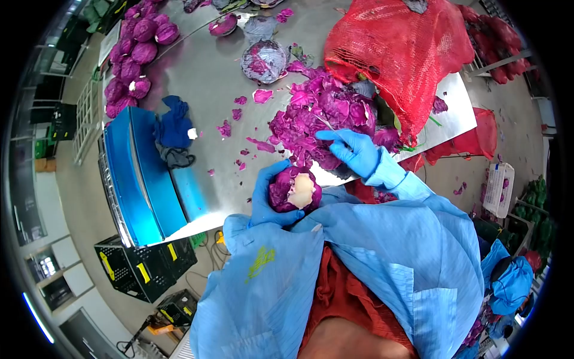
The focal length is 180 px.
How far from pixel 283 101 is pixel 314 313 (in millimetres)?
542

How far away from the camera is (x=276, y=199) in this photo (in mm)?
324

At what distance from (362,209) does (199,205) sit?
0.55m

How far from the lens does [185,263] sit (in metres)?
1.04

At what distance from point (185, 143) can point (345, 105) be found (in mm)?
532

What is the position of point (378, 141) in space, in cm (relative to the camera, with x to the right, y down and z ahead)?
(29.1, -11.8, 48.1)

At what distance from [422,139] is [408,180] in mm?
315

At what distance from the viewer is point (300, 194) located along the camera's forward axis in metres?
0.30

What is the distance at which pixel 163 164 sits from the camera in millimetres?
578

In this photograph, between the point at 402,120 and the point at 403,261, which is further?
the point at 402,120

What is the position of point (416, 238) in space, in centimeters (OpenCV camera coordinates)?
(18.1, 7.6, 18.8)

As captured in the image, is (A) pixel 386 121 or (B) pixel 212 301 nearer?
(B) pixel 212 301

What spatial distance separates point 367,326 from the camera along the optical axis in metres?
0.12

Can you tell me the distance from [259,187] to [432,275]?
12.14 inches

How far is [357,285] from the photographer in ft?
0.51

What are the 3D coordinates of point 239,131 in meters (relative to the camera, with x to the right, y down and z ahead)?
(-0.133, -0.157, 0.564)

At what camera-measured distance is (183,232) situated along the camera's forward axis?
2.064 ft

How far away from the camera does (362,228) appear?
0.23 m

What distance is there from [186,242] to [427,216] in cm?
134.2

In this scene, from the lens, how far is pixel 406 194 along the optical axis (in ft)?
0.99

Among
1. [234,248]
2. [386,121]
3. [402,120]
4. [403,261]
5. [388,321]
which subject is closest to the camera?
[388,321]

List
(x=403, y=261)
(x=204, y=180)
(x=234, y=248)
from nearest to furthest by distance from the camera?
(x=403, y=261)
(x=234, y=248)
(x=204, y=180)
